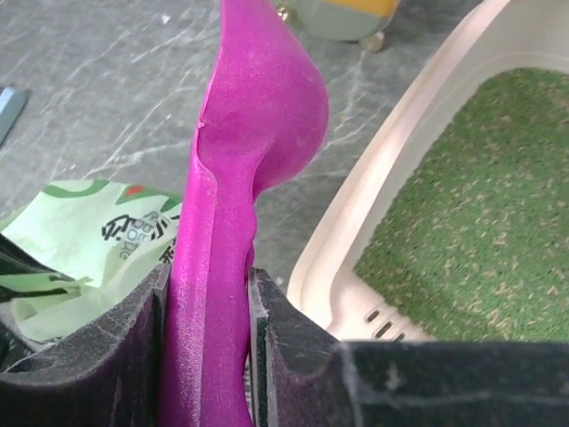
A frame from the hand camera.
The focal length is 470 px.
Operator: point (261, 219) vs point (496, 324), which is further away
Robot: point (261, 219)
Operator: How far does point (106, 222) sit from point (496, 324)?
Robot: 33.8 cm
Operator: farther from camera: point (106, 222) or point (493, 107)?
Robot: point (493, 107)
